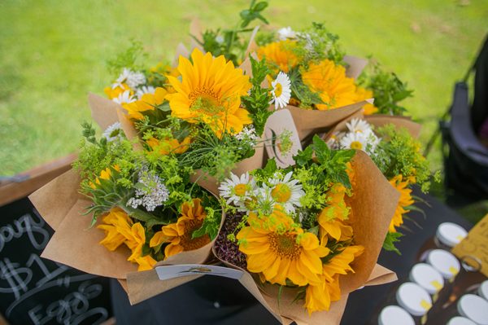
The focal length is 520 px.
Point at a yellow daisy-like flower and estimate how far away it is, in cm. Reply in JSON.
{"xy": [281, 250], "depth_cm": 71.1}
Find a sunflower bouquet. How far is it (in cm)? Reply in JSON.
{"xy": [388, 160], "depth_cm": 79.8}
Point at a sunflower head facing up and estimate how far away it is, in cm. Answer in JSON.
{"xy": [210, 93], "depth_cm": 72.9}
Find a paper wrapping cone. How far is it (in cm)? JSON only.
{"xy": [321, 118], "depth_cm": 82.6}
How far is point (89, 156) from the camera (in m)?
0.72
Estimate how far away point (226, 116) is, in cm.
69.4
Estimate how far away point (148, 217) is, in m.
0.73
